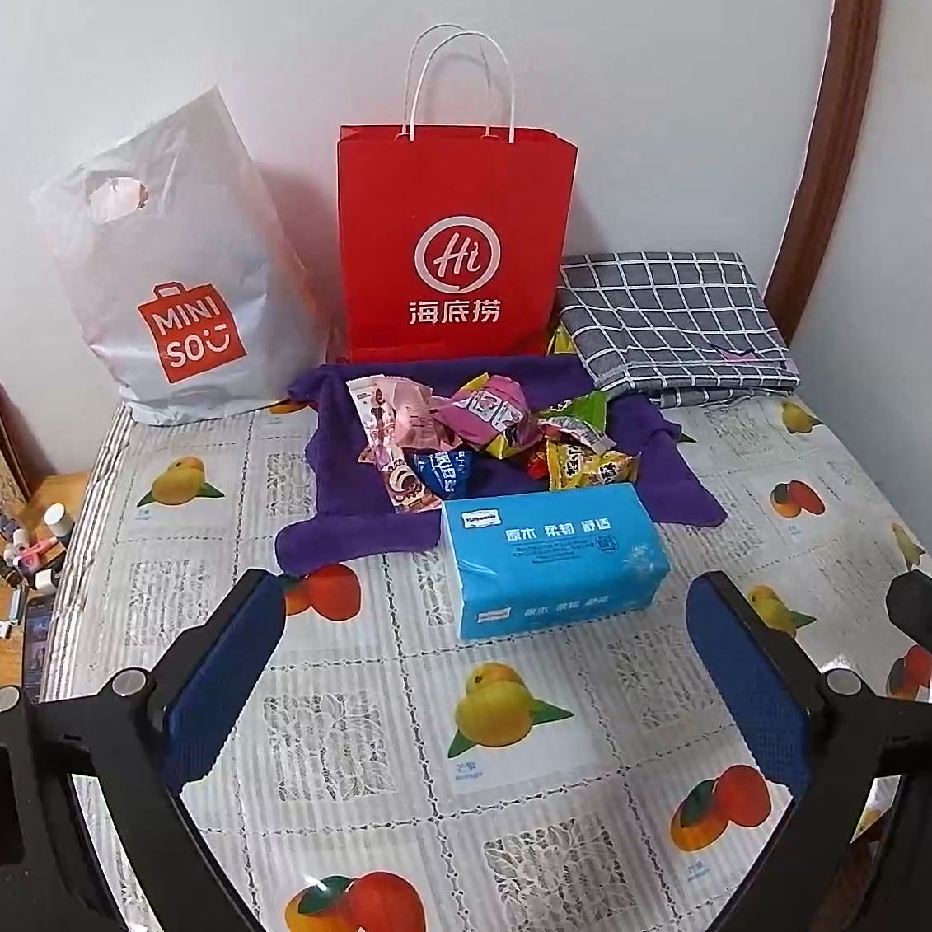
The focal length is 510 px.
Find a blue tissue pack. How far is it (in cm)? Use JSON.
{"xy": [533, 561], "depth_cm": 32.9}
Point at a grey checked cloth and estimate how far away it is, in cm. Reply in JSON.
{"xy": [675, 327], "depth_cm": 60.5}
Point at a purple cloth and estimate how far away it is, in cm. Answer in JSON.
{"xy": [354, 521], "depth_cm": 37.0}
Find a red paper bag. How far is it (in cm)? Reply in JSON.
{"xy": [451, 216], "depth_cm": 43.9}
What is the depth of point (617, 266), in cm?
63.5
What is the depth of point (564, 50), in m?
0.449
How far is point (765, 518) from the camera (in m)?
0.449
